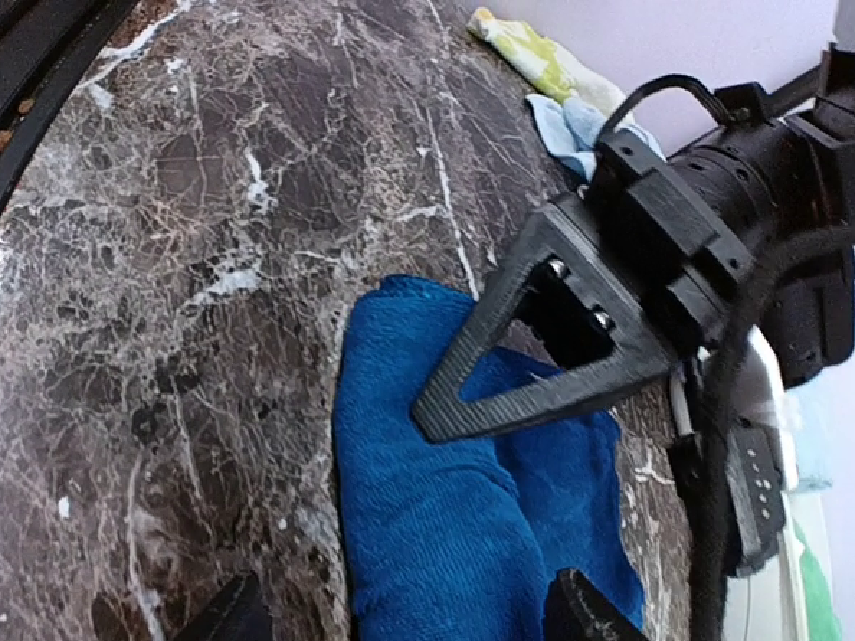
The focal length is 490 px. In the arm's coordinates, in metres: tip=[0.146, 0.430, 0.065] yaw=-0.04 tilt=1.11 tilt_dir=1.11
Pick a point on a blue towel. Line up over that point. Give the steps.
Blue towel: pixel (462, 529)
Going straight down, the gripper lands at: (291, 594)
Offset right in the picture ≈ 0.031 m
Offset up in the picture ≈ 0.019 m
Picture right, in the arm's axes = (cos(yaw), sin(yaw)) = (cos(-0.04), sin(-0.04)) = (0.999, -0.040)
Picture up, in the arm's axes = (-sin(yaw), cos(yaw)) = (0.040, 0.999)
Move = offset right · picture right + offset up · picture up = 0.031 · (0.999, -0.040) + 0.019 · (0.040, 0.999) = (0.032, 0.018) m
Goal = tip + move = (0.146, 0.430) + (0.032, 0.018) = (0.178, 0.448) m
Length of the move = √(0.032² + 0.018²) = 0.037 m
Lined up to begin with (within 0.02 m)? 0.037 ≥ 0.02, so no
